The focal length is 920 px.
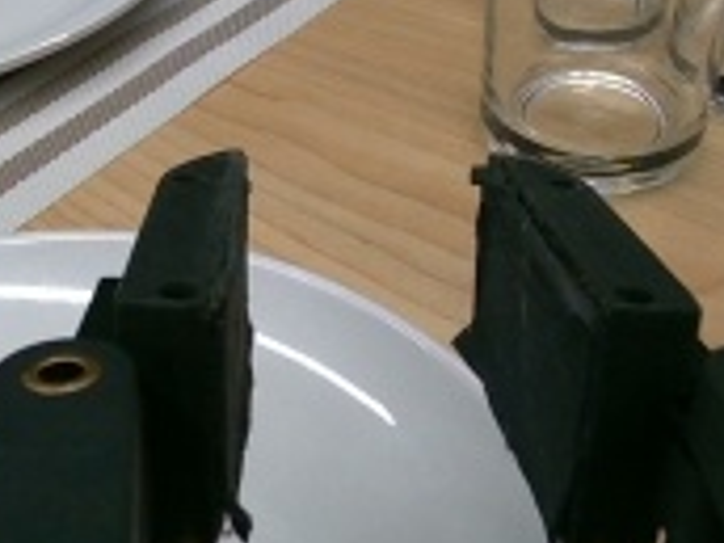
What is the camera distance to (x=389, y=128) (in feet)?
0.83

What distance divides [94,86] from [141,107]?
21mm

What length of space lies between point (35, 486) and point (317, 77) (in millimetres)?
227

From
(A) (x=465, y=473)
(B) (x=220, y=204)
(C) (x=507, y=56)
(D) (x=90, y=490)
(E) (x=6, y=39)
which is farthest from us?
(E) (x=6, y=39)

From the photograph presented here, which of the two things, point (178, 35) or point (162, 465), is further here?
point (178, 35)

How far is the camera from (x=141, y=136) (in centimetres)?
25.4

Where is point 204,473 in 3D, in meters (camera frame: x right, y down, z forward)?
(-0.014, 0.017, 0.079)

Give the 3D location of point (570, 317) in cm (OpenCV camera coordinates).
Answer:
(1.8, 0.4, 8.1)

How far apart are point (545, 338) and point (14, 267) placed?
13.1 cm

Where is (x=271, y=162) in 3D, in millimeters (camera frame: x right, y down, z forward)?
(-25, -30, 244)

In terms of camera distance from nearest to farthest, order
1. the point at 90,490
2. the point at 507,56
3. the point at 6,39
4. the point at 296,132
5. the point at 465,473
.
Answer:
the point at 90,490 → the point at 465,473 → the point at 507,56 → the point at 296,132 → the point at 6,39

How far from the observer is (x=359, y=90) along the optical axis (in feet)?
0.88

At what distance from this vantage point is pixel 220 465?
0.08 metres

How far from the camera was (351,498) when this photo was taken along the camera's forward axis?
15.9 cm

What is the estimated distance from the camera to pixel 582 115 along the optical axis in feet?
0.71

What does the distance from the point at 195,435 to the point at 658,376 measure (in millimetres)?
38

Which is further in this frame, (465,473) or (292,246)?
(292,246)

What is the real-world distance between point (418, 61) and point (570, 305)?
0.686 ft

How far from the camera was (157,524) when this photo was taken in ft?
0.26

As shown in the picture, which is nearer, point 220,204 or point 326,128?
point 220,204

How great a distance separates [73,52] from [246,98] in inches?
2.58

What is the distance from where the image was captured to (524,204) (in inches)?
3.79

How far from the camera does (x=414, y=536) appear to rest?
15.3 centimetres
